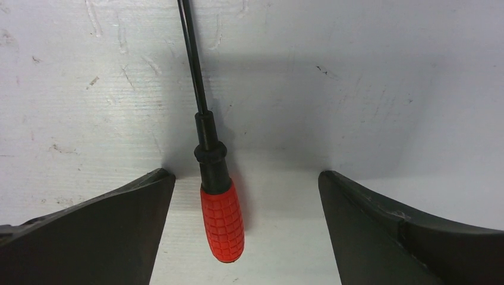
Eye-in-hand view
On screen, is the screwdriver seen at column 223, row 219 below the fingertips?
yes
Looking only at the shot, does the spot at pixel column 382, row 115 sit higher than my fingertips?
yes
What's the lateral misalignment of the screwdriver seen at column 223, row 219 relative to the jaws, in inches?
left: 0.5
